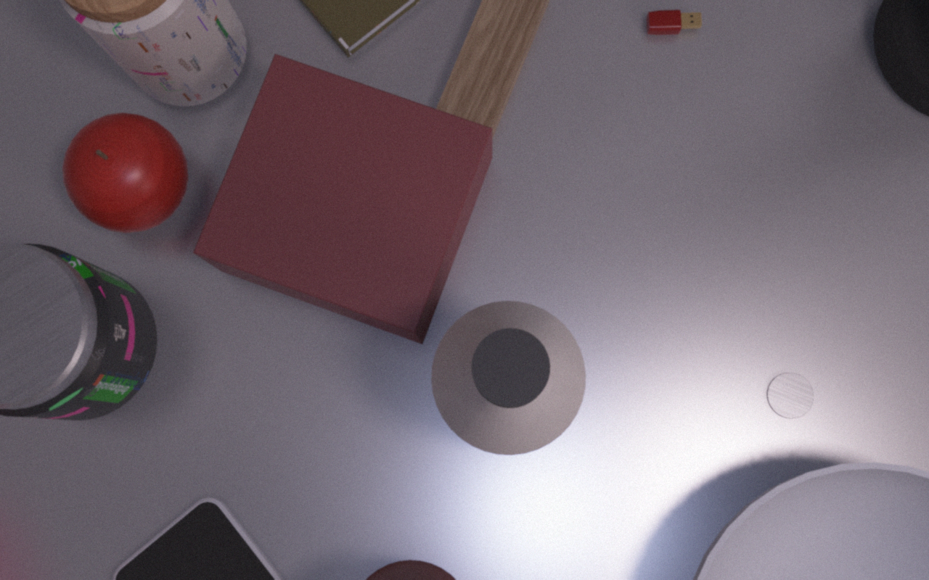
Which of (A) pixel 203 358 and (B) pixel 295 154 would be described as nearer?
(B) pixel 295 154

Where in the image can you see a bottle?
[508,378]

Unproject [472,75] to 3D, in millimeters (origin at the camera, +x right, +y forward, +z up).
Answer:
(4, 571, 122)

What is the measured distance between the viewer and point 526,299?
0.570 m

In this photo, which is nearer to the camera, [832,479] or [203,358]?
[832,479]

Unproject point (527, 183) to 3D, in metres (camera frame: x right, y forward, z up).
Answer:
(0.036, 0.581, 0.061)

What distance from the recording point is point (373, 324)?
553mm

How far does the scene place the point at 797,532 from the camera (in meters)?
0.535

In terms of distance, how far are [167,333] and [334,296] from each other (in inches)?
4.72

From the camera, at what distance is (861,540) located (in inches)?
21.12

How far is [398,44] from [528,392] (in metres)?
0.290

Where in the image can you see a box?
(347,198)

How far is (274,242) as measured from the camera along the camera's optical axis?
1.708 feet

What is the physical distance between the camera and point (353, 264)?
51.8 centimetres

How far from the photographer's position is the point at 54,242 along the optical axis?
1.912 ft

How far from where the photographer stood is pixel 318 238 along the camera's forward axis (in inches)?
20.48

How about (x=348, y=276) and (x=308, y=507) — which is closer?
(x=348, y=276)

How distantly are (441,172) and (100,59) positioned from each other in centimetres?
23.1

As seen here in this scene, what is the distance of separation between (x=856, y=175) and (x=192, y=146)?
15.10 inches
